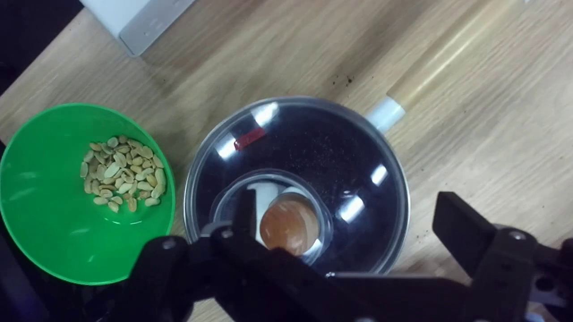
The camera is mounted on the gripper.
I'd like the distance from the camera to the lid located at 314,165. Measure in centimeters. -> I'd estimate 23.8 cm.
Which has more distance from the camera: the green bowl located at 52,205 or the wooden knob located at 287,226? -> Probably the green bowl.
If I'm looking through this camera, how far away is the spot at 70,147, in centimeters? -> Its depth is about 31.1 cm.
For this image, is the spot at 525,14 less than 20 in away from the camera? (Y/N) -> Y
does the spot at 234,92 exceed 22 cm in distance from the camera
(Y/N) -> Y
